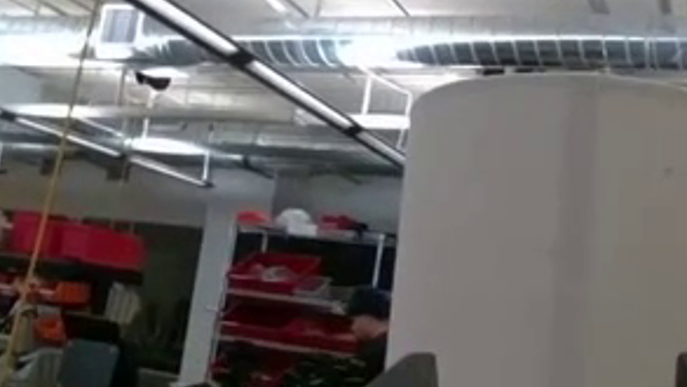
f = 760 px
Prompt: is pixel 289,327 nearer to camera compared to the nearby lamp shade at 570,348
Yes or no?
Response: no

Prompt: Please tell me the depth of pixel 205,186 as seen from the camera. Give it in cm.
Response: 556.3cm

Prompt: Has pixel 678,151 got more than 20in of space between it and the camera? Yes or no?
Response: no

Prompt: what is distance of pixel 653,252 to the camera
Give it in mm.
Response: 269mm

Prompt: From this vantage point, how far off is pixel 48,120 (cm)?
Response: 575.3cm

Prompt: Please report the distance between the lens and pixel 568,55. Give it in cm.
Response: 381.3cm

